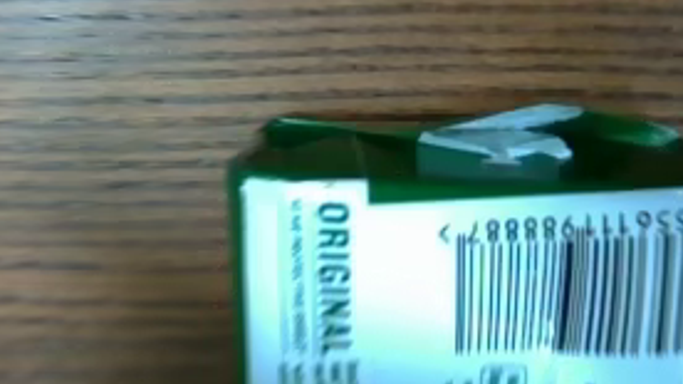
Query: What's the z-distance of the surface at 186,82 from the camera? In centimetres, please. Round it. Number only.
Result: 11
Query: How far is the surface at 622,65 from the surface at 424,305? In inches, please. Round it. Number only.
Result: 2
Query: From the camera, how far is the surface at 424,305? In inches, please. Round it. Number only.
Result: 3
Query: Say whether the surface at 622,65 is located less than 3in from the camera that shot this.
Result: Nope
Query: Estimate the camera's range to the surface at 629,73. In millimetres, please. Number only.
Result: 106
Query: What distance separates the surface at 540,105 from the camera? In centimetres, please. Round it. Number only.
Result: 11
